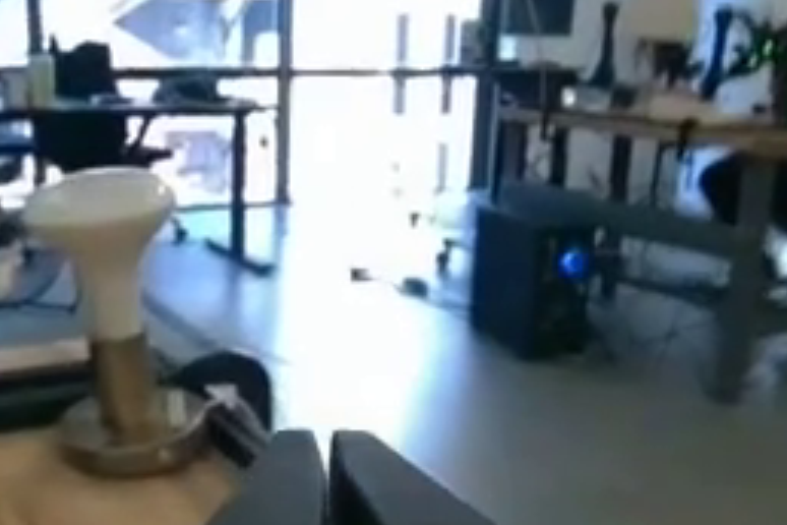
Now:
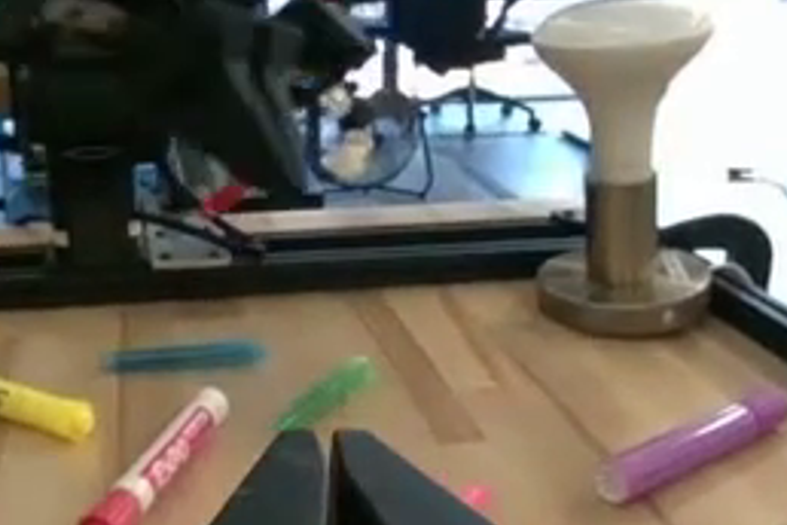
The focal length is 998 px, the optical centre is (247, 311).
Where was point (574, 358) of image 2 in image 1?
[80, 503]
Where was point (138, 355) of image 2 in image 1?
out of view
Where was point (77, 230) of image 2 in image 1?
out of view
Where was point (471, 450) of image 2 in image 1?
out of view
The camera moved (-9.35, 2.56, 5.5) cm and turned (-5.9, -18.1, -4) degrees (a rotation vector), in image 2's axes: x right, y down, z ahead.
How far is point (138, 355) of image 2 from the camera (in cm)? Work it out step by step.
Match in image 1: out of view, so can't triangulate
Estimated depth ≈ 54.4 cm
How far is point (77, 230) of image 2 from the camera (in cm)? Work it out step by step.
Match in image 1: out of view, so can't triangulate
Estimated depth ≈ 62.6 cm
